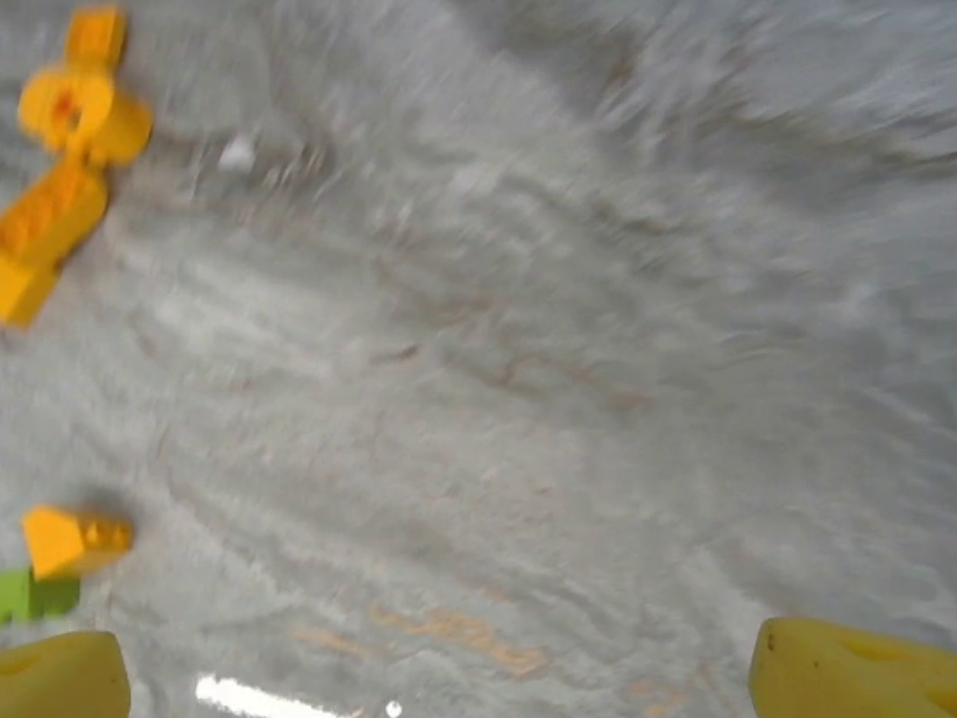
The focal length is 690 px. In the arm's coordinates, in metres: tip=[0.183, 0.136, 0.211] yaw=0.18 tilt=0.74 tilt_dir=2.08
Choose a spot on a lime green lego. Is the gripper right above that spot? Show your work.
Lime green lego: pixel (9, 596)
Where the gripper would land: (575, 597)
Gap right in the picture ≈ -0.252 m
Gap up in the picture ≈ 0.002 m
Picture right, in the arm's axes = (cos(yaw), sin(yaw)) = (cos(0.18), sin(0.18)) = (0.984, 0.179)
Picture up, in the arm's axes = (-sin(yaw), cos(yaw)) = (-0.179, 0.984)
Move = gap right · picture right + gap up · picture up = -0.252 · (0.984, 0.179) + 0.002 · (-0.179, 0.984) = (-0.248, -0.043) m
New position = tip + move = (0.183, 0.136) + (-0.248, -0.043) = (-0.065, 0.093) m
Length of the move = √((-0.248)² + (-0.043)²) = 0.252 m
Lined up (within 0.02 m)? 0.252 ≥ 0.02, so no
